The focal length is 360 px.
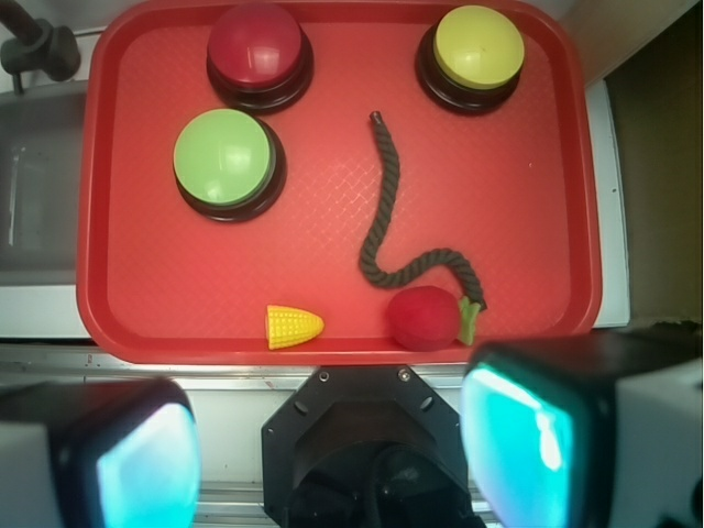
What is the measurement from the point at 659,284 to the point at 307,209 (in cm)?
28.9

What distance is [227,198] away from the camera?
258mm

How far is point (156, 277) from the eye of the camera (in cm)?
28.4

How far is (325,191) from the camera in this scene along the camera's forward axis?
0.949 feet

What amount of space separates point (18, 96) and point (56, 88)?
4.1 cm

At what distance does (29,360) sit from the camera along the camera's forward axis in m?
0.28

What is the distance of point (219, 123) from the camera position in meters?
0.26

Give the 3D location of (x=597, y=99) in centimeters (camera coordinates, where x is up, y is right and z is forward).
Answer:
(15.2, 23.7, 30.4)

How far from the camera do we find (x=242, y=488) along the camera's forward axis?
0.905 feet

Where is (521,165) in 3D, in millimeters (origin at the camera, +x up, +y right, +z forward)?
(86, 155, 294)

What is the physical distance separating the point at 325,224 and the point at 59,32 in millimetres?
286

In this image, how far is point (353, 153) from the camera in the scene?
291mm

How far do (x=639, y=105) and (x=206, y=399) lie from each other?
0.43m

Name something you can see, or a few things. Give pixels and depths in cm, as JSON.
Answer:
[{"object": "tray", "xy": [529, 219], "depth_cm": 29.1}, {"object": "fuzzy red ball", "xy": [424, 318], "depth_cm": 24.7}]

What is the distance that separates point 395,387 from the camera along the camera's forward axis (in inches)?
10.41
